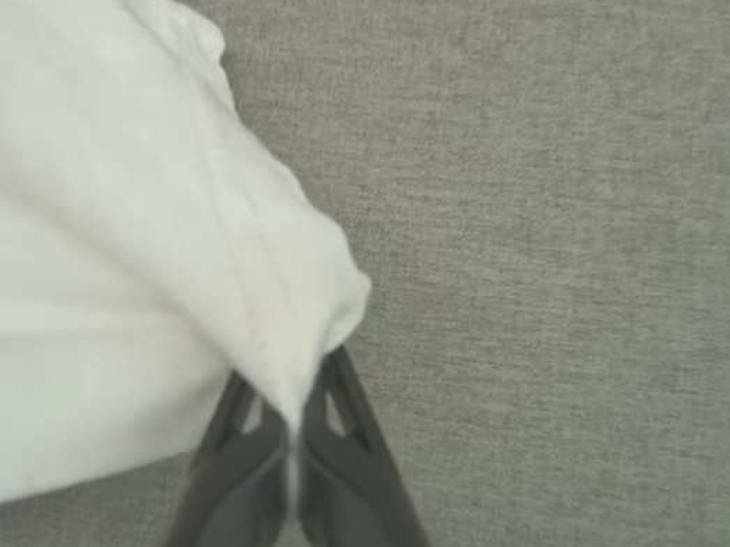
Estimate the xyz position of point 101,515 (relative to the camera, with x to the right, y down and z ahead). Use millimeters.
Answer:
(-65, 60, 161)

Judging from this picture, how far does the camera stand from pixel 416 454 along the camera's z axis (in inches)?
6.45

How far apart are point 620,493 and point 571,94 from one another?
0.095 metres

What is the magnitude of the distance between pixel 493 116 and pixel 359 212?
4.0cm

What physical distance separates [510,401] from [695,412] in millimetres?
42

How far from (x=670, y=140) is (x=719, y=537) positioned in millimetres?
93

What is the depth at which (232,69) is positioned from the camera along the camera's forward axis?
0.170 m

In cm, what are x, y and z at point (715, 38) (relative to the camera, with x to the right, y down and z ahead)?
(8.5, -5.7, 17.8)

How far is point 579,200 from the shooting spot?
0.171 meters

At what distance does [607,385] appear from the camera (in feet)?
0.546

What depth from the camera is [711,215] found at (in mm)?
172

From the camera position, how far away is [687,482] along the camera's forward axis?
0.543ft

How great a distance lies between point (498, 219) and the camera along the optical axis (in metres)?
0.169

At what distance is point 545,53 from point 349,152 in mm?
54

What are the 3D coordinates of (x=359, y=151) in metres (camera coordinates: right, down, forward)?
(-0.001, -0.030, 0.169)

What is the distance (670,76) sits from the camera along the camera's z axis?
0.176 meters

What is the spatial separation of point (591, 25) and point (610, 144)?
30 mm

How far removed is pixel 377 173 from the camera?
169 millimetres
